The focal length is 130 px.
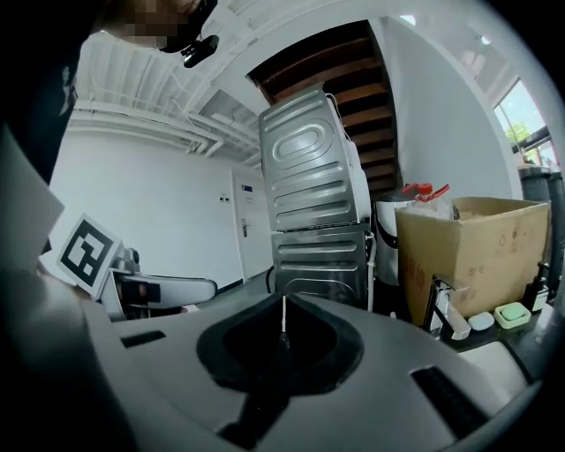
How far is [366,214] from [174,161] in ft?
7.664

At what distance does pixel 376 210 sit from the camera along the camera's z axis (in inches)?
45.58

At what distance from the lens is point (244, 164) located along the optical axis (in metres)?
2.579

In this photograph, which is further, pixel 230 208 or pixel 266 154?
pixel 230 208

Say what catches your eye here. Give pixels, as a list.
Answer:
- cardboard box (477, 239)

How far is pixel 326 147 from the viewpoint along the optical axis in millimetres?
574

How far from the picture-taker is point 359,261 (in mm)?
536

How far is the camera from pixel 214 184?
2028mm

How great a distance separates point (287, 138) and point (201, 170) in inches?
71.40

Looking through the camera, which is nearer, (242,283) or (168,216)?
(168,216)

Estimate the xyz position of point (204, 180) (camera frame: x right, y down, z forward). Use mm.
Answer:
(-1269, -720, 1878)

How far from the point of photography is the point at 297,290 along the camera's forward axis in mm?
704

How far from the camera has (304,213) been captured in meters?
0.658

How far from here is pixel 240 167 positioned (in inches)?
98.33

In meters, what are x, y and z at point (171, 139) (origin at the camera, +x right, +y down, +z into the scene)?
(-1.571, -1.212, 1.335)

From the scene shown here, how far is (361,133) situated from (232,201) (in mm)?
2234

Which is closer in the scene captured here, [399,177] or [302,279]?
[302,279]

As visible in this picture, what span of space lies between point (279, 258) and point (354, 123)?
1.621 m
